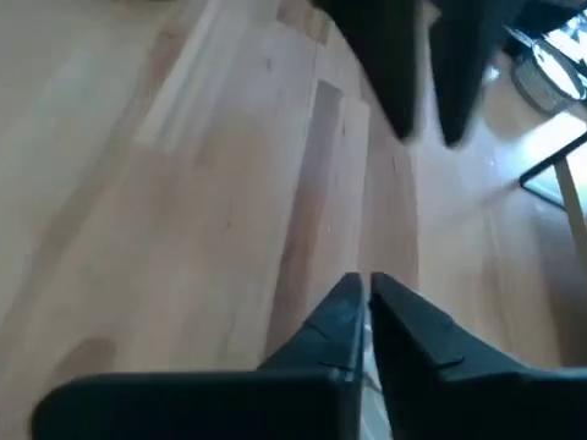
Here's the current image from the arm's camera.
Q1. Need depth of pixel (422, 304) from the camera.
A1. 3.2 inches

Q2. I want the one farther from the camera, pixel (516, 119) or pixel (27, 220).
A2. pixel (516, 119)

Q3. Give me the direct distance from pixel (207, 221) to pixel (484, 36).
A3. 5.7 inches

